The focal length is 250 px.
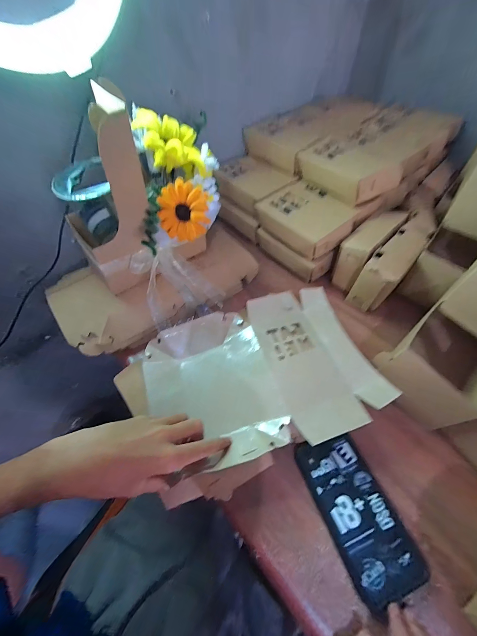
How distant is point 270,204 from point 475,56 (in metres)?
0.52

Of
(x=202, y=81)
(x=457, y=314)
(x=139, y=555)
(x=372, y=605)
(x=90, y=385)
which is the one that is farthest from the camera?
(x=90, y=385)

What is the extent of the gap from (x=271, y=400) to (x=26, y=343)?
482 millimetres

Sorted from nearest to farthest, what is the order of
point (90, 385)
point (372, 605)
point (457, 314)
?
1. point (372, 605)
2. point (457, 314)
3. point (90, 385)

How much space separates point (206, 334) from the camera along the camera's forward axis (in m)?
0.39

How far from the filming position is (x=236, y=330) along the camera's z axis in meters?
0.39

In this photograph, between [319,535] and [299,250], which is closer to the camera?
[319,535]

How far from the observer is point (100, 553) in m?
0.37

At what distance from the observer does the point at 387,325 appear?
1.400ft

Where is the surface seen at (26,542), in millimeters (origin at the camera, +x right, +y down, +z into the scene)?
(-504, 531, 603)

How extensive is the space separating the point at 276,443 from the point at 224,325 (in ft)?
0.58

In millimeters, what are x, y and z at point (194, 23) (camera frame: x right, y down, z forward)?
(-66, -442, 382)

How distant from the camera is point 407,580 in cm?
24.2

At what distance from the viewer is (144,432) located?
25.5 cm

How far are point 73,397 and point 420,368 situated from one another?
0.80 metres

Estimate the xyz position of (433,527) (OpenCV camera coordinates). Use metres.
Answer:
(0.211, 0.226, 0.275)

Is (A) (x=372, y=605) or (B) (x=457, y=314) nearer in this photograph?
(A) (x=372, y=605)

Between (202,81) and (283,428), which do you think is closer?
(283,428)

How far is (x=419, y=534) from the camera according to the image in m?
0.27

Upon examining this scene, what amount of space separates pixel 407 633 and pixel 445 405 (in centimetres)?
20.3

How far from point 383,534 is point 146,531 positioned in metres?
0.35

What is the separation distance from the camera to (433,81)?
1.853ft

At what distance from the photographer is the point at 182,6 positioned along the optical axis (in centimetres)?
35.9
